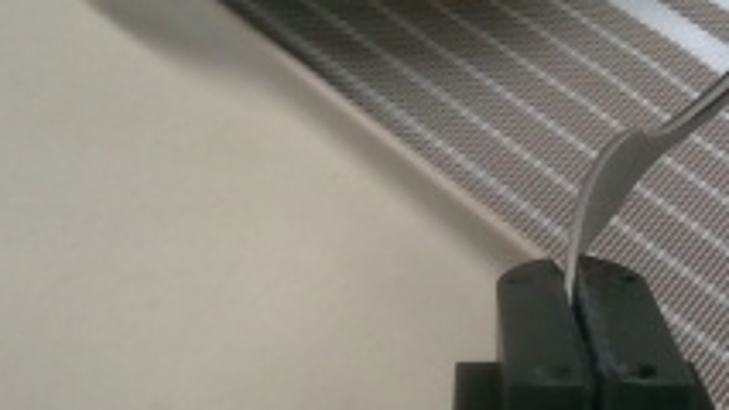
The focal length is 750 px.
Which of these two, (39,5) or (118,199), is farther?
(39,5)

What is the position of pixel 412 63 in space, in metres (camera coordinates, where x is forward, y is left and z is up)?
(0.223, -0.015, 0.041)

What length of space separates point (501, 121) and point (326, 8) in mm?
67

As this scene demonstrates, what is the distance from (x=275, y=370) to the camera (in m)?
0.178

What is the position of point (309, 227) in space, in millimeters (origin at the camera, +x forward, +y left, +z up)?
(196, 13, -6)

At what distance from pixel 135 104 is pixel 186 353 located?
0.251 ft

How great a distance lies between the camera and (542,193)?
0.196 metres

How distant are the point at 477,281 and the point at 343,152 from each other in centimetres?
5.2

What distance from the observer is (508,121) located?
0.209 metres

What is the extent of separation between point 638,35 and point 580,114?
36mm

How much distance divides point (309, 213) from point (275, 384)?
0.150ft

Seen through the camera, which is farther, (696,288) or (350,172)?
(350,172)

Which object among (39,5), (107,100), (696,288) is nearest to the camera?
(696,288)

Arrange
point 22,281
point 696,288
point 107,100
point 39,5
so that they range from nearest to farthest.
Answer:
point 696,288 < point 22,281 < point 107,100 < point 39,5

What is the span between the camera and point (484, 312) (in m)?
0.178

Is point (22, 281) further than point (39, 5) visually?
No

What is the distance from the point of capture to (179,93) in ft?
0.729

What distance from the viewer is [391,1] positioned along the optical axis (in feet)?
0.774

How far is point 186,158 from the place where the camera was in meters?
0.211

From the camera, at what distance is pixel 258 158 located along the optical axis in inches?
8.20

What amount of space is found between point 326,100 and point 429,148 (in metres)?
0.030

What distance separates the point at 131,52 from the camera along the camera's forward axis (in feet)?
0.760

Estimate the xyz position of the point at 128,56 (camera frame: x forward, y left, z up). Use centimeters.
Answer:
(23.1, 6.5, 4.1)
